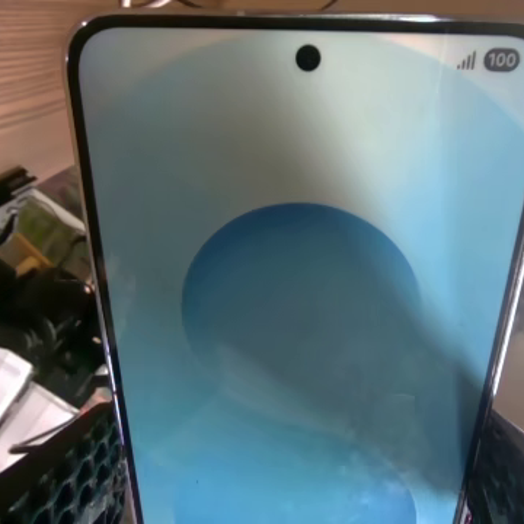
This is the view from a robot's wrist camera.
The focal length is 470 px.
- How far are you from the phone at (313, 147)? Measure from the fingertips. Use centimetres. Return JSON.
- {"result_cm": 5.7}
